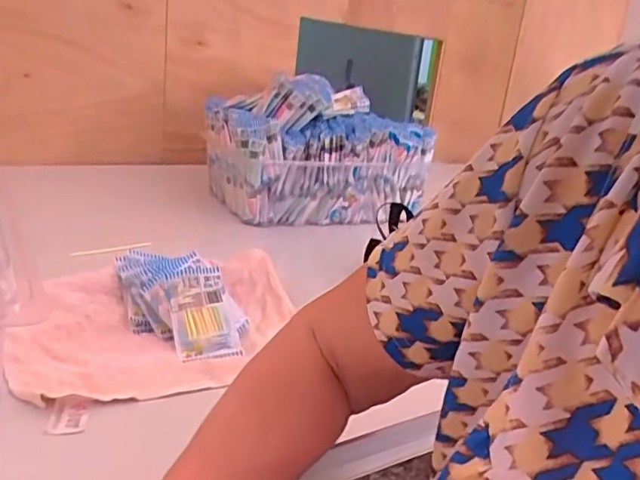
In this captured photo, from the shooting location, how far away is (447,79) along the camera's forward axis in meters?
1.851

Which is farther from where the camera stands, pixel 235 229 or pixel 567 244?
pixel 235 229

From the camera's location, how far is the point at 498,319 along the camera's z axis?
0.853ft

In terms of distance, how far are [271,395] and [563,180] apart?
201 mm

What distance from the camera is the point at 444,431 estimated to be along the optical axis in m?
0.307

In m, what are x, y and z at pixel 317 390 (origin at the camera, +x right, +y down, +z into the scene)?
(-0.002, 0.092, 0.345)

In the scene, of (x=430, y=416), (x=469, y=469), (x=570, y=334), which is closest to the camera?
(x=570, y=334)

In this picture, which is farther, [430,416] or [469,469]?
[430,416]

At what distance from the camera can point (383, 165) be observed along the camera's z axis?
1078mm

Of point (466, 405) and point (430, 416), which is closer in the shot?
point (466, 405)

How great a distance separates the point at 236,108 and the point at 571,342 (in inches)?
37.21

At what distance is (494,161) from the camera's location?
27.9 centimetres

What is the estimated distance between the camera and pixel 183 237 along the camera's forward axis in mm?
1136

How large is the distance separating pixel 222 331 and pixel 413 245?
0.340 m

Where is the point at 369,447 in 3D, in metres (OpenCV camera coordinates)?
(0.047, 0.196, 0.535)

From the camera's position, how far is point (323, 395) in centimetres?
34.7

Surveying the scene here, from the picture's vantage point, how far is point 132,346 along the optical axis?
577mm

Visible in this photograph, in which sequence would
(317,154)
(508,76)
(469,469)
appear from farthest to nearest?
(508,76) → (317,154) → (469,469)

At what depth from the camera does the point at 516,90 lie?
2.063m

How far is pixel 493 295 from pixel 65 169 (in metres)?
1.308

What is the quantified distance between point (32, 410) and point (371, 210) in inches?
30.14

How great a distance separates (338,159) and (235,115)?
21.1 cm

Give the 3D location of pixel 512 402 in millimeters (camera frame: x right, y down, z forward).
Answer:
(77, 65, 228)
